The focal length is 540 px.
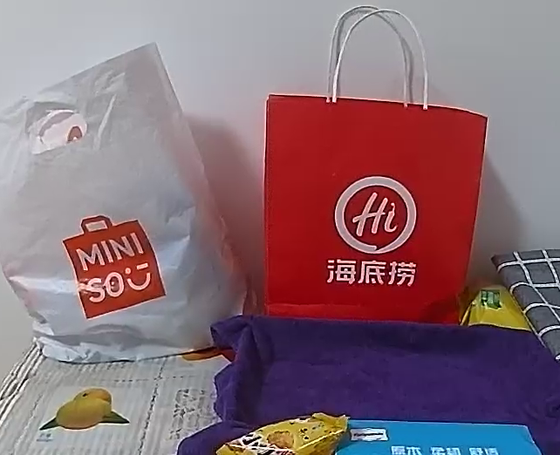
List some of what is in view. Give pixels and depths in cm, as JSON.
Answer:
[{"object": "white plastic bag", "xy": [101, 218], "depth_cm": 50.3}, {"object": "red paper bag", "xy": [372, 209], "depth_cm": 54.9}, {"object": "yellow packet", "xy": [284, 453], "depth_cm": 32.9}]

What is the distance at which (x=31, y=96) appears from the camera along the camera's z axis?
0.445 metres

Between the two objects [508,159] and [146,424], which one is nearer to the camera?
[146,424]

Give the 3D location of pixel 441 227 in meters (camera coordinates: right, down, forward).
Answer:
(0.170, -0.005, 0.557)

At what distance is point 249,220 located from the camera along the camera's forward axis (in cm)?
65.8

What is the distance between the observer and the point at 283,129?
526mm

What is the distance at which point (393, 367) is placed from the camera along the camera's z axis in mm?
539

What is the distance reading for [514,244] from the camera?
0.681 m

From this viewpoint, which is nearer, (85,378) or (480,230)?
(85,378)

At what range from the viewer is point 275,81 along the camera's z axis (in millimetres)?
612

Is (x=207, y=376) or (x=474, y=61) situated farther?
(x=474, y=61)

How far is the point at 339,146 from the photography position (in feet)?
1.743

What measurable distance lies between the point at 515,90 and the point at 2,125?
1.874 feet

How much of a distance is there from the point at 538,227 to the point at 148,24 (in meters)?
0.554

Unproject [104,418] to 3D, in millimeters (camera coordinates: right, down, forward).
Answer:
(-166, 168, 456)

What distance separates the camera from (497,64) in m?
0.607

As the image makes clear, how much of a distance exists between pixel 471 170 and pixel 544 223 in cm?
21.1

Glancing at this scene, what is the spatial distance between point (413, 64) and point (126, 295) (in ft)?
1.351
